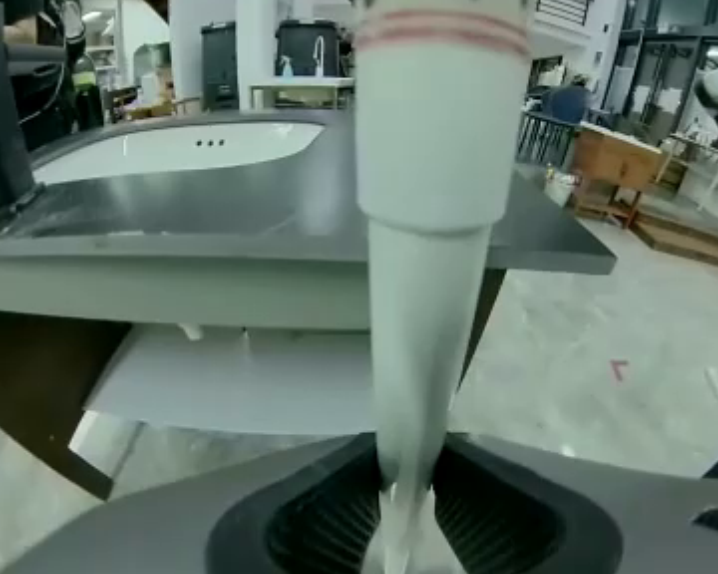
pixel 248,120 z-depth: 0.5 metres
est. distance pixel 248,120 to pixel 326,198: 0.4 metres
pixel 425,321 vs pixel 196,50 closest: pixel 425,321
pixel 587,30 depth: 4.4 metres
pixel 673,286 z-depth: 1.4 metres
camera-to-pixel 577,204 distance: 2.1 metres
